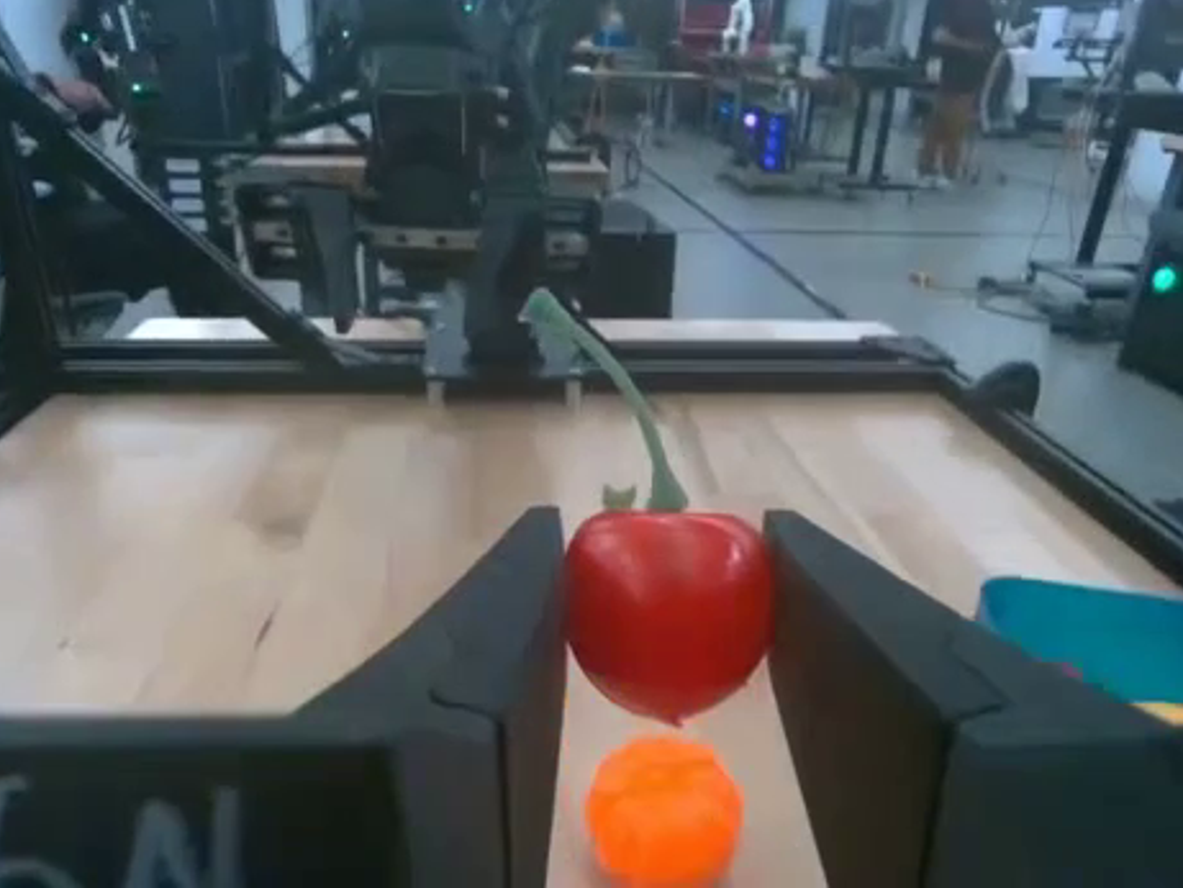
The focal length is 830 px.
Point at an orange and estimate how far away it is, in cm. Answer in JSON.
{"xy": [665, 812], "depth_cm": 26.5}
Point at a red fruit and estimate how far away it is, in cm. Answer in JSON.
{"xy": [665, 604], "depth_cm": 9.0}
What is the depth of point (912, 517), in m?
0.511
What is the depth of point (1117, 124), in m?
3.527
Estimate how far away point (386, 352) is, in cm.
68.8
